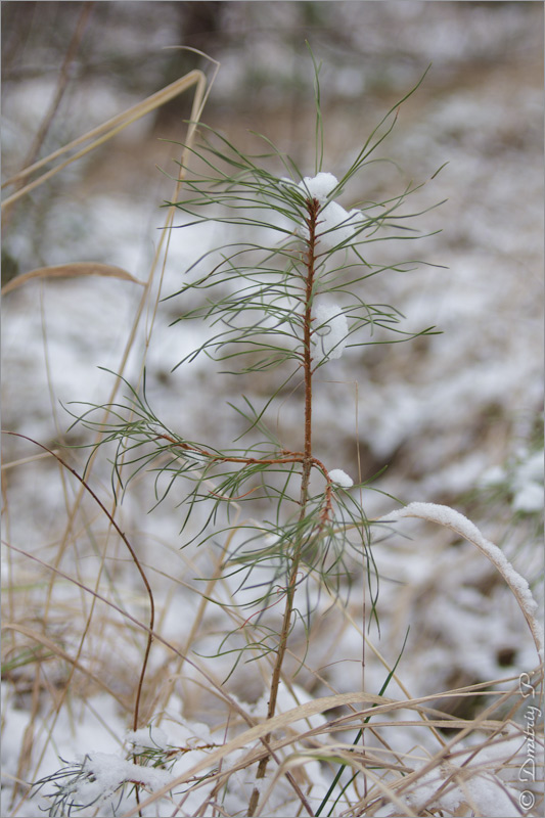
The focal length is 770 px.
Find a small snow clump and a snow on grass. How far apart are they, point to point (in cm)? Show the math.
Small snow clump: at (331, 329), depth ≈ 36.7 cm
Snow on grass: at (482, 545), depth ≈ 37.7 cm
Offset across the image ≈ 12.8 cm
Depth offset = 37.7 - 36.7 = 1.0 cm
Straight-line distance = √(offset across the image² + depth offset²) = √(12.8² + 1.0²) = 12.8 cm
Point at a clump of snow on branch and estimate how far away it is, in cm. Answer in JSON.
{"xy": [328, 212], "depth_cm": 36.8}
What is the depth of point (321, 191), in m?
0.36
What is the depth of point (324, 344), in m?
0.37
